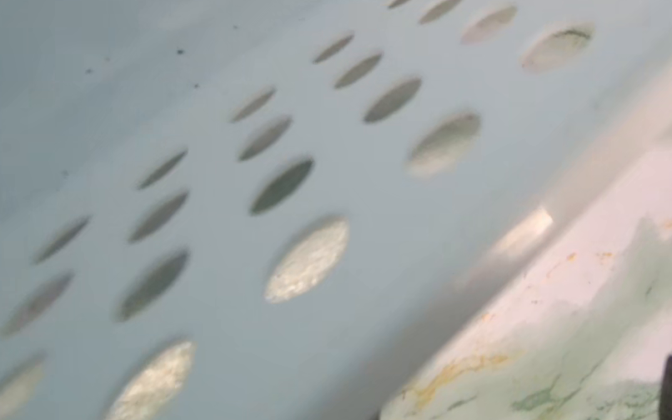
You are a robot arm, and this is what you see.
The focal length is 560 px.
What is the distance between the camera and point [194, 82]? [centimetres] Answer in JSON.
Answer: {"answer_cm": 11.4}
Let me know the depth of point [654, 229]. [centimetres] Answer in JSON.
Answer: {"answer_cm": 15.6}
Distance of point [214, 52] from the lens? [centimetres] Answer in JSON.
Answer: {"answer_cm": 11.3}
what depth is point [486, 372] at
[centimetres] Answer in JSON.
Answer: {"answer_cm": 15.7}
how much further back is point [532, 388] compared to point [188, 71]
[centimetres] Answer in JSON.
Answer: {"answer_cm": 5.0}
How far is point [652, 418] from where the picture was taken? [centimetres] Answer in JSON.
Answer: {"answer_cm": 18.2}
